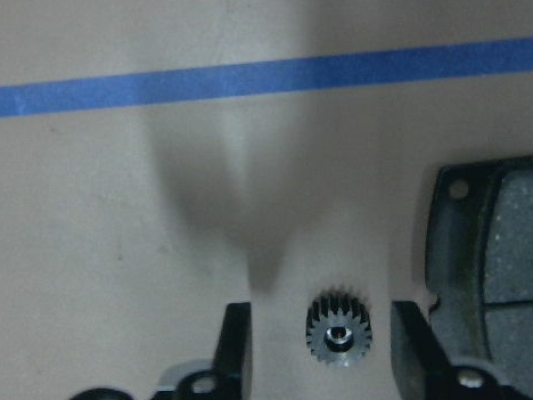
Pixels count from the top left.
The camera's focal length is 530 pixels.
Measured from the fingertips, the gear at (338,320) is 1.4 centimetres away.
